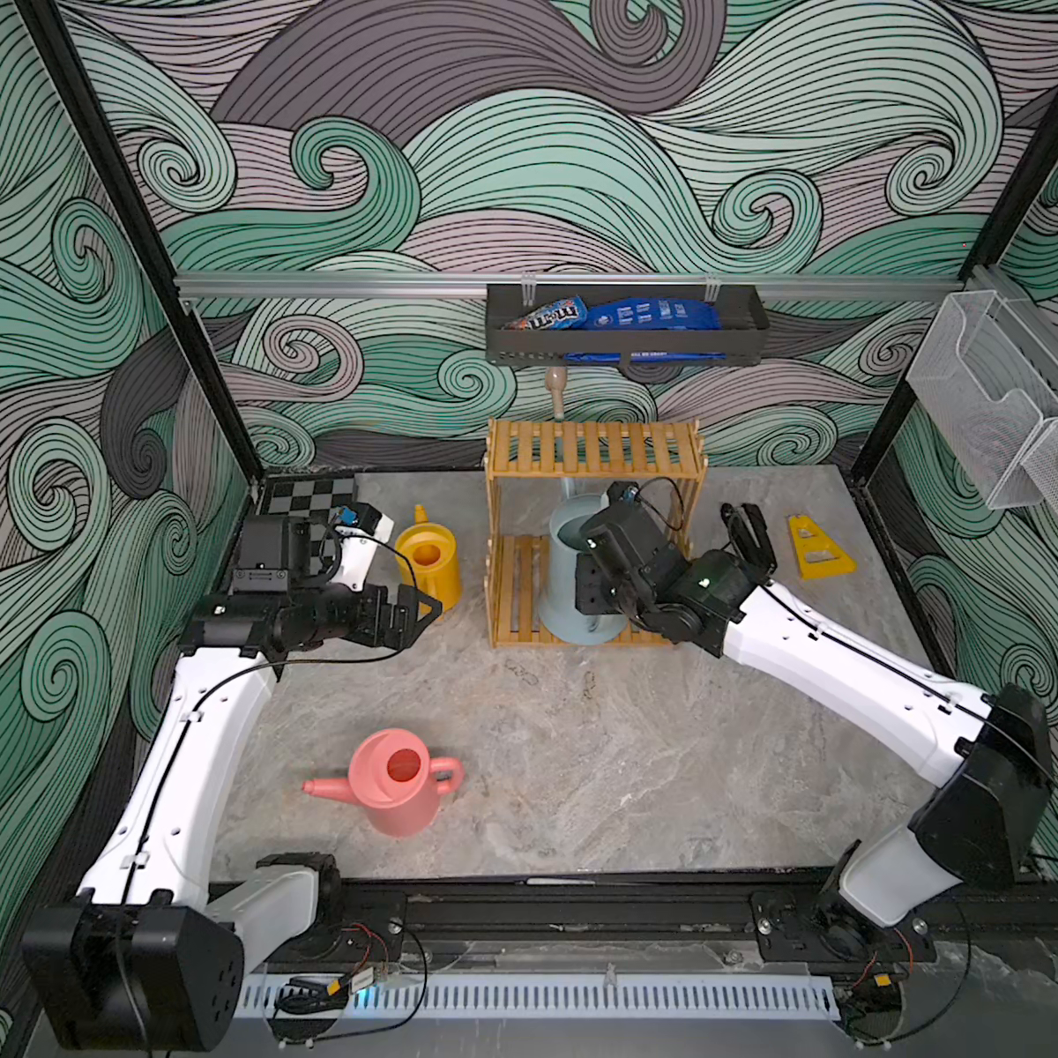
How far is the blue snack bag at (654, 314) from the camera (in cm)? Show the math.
Physical size ≈ 19.9 cm
Edges: (588, 314), (721, 314)
Size in pixels = 721 - 588 = 133 px
Focal length ≈ 640 px
Distance from the camera = focal length * physical size / size in pixels = 640 * 19.9 / 133 = 95.8 cm
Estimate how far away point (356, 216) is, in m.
0.913
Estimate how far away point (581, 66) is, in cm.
77.3
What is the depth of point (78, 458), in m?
0.801
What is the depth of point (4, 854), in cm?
68.3
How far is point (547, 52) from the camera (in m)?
0.760
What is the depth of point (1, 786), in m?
0.681
